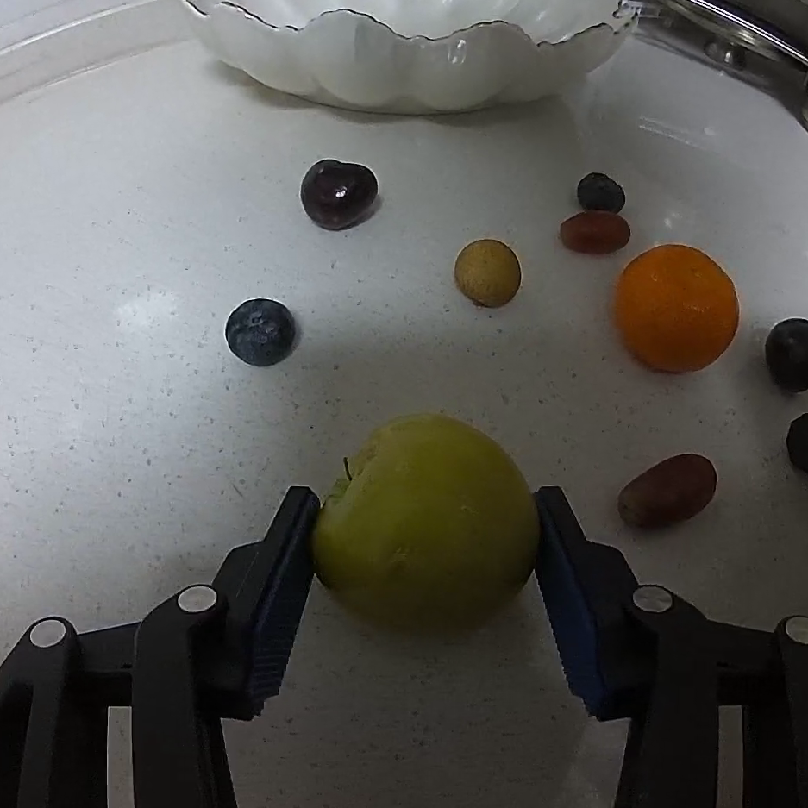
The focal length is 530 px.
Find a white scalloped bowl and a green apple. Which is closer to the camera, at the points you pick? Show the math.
White scalloped bowl: at (365, 24), depth ≈ 18.3 cm
Green apple: at (427, 538), depth ≈ 8.8 cm
Depths: 8.8 < 18.3
Closer to the camera: green apple
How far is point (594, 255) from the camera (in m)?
0.208
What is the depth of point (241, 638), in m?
0.067
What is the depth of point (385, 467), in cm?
9.7
